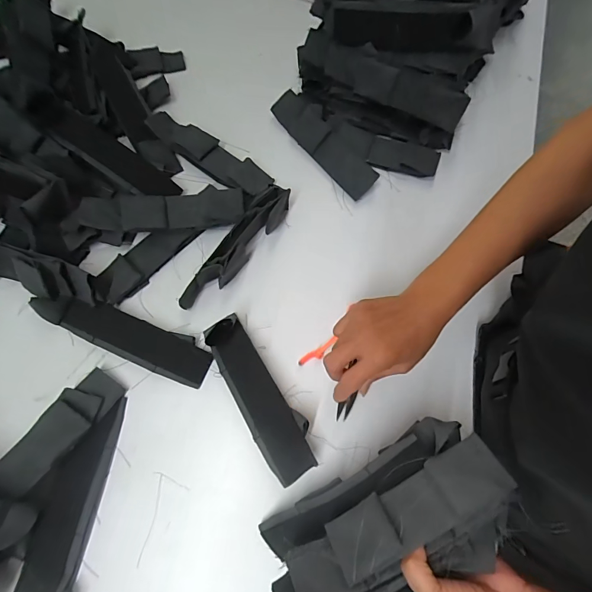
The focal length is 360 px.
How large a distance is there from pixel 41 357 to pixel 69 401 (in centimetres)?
8.1

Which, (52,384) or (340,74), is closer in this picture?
(52,384)

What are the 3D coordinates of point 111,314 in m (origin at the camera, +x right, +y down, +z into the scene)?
(-0.221, 0.022, 0.433)

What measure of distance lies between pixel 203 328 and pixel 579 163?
402 millimetres

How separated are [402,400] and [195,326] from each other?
26.6 centimetres

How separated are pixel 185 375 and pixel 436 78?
0.48 m

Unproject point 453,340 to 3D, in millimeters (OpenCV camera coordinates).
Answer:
(195, 55, 448)

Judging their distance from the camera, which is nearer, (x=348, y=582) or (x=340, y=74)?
(x=348, y=582)

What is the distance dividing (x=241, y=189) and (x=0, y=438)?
1.301ft

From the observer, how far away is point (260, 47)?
1.946 ft

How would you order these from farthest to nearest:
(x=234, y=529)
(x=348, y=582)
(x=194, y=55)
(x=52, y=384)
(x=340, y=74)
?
(x=194, y=55)
(x=340, y=74)
(x=52, y=384)
(x=234, y=529)
(x=348, y=582)

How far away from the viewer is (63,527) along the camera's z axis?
0.36m

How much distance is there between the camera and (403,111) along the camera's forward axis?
50.3 centimetres

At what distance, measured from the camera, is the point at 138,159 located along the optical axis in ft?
1.59

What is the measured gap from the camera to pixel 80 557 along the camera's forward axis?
359 millimetres

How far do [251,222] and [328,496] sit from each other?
311mm

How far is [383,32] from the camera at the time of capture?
46.4cm

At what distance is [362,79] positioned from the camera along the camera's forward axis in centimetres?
49.8

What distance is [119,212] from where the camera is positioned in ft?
1.51

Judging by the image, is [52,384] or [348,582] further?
[52,384]

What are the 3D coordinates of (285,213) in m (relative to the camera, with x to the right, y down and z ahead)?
(-0.014, -0.115, 0.502)

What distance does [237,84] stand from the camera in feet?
2.06

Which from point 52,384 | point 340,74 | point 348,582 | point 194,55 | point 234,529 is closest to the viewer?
point 348,582
